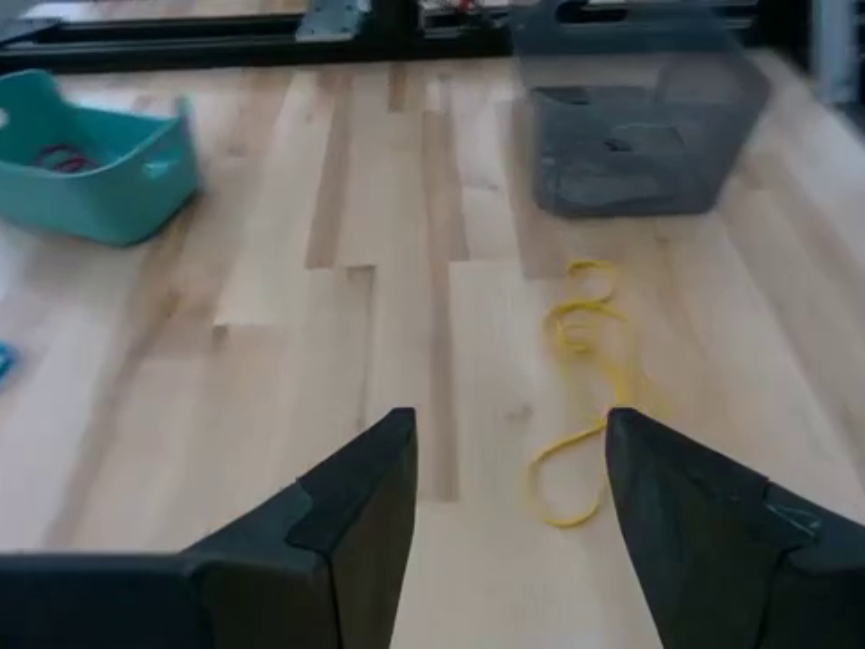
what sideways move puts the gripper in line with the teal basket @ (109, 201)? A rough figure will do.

I'd say 8 in left.

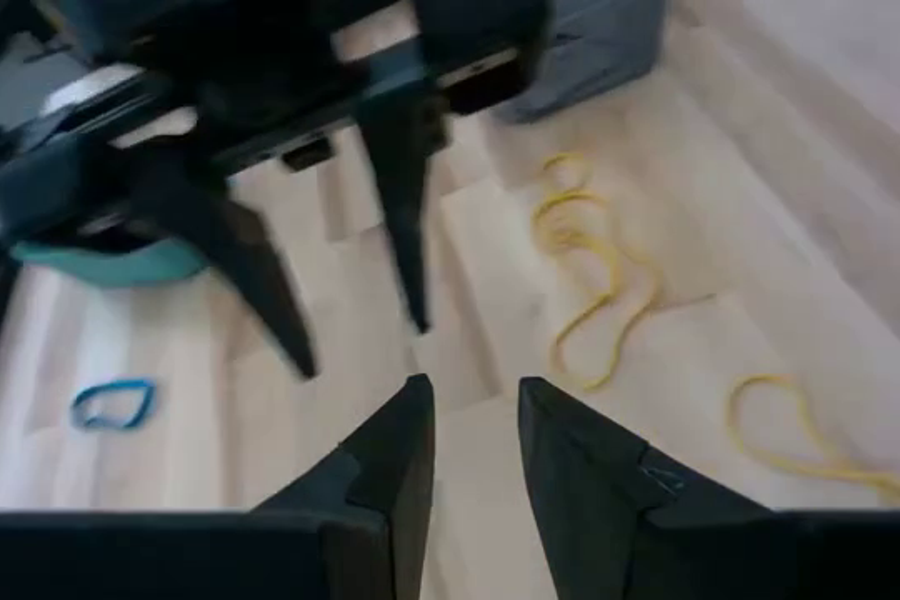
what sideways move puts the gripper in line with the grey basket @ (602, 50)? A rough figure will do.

I'd say 4 in right.

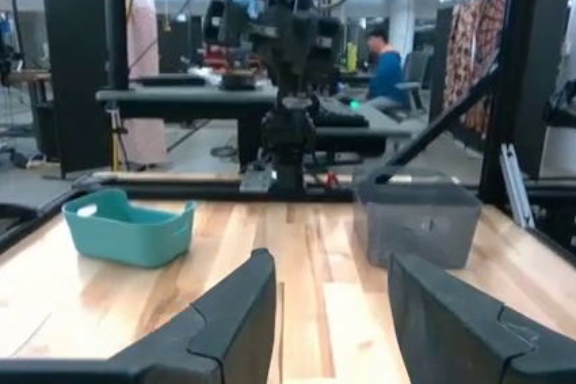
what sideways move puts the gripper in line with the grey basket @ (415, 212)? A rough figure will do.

I'd say 5 in right.

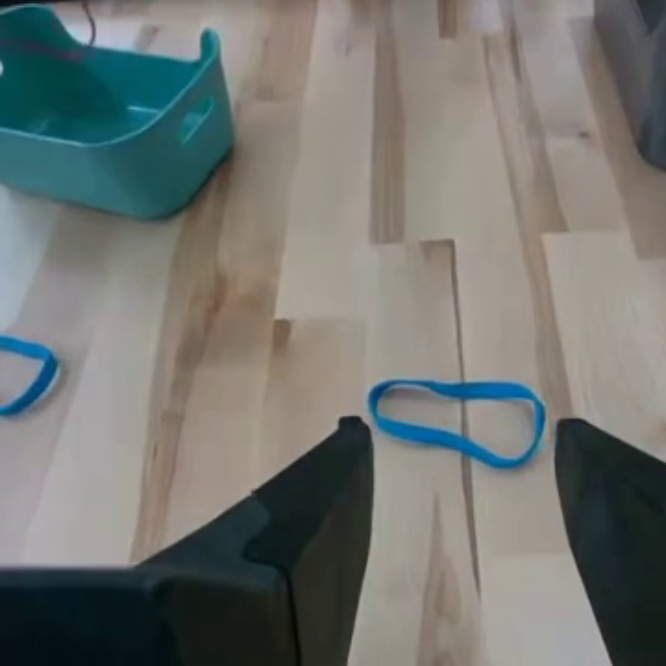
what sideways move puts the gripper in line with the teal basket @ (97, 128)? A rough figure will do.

I'd say 8 in left.

